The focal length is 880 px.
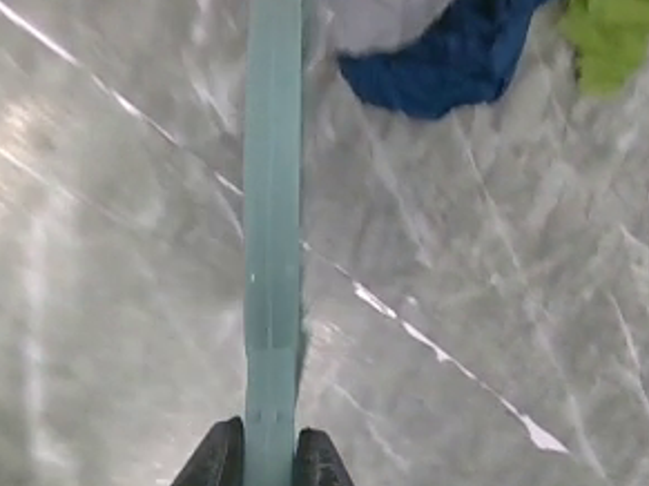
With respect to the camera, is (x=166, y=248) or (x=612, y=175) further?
(x=612, y=175)

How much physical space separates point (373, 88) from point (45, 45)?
4.11 inches

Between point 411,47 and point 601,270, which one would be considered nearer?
point 411,47

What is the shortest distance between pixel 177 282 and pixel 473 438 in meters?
0.13

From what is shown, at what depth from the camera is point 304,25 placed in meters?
0.29

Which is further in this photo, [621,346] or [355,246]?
[621,346]

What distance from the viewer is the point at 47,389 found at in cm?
29.5

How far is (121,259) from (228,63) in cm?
7.3

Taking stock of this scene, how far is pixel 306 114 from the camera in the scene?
296 millimetres

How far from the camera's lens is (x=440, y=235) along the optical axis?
310 mm

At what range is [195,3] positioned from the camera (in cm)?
28.3

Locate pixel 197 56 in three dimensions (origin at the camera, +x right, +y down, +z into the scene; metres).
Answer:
(-0.040, -0.059, 0.286)

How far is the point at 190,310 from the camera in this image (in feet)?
0.98

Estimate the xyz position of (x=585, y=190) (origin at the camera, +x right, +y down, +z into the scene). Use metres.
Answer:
(0.093, -0.018, 0.318)

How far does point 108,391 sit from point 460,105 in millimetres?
155

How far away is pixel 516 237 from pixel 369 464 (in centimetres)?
10.0

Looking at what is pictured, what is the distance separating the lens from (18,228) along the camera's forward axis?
0.28m

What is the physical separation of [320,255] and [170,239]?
0.168ft

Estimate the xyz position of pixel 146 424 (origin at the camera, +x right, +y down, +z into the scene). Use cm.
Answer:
(-6.3, 6.4, 30.3)

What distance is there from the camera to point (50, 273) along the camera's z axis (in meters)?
0.29

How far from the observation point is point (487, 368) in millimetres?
323
